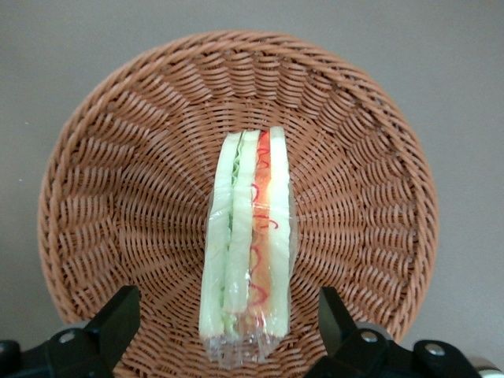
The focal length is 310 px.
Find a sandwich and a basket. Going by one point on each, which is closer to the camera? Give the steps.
Sandwich: at (248, 248), depth: about 16.3 cm
Basket: at (118, 197), depth: about 26.3 cm
Depths: 16.3 < 26.3
Closer: sandwich
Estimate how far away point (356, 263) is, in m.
0.27
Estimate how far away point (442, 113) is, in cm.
27.4
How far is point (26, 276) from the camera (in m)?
0.28
